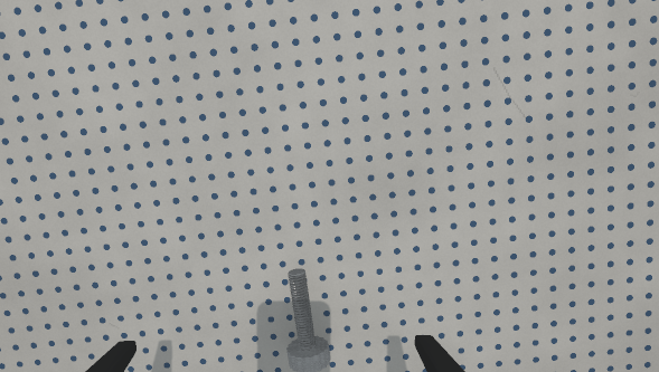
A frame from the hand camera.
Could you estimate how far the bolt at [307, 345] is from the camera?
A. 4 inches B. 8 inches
B.
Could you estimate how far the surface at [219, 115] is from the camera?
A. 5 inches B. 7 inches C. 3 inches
B.
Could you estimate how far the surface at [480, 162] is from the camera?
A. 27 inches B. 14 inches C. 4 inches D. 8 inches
D.
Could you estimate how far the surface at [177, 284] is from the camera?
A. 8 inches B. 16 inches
A.
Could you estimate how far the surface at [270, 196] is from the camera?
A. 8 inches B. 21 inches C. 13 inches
A.
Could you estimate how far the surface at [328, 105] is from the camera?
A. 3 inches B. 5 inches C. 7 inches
C.
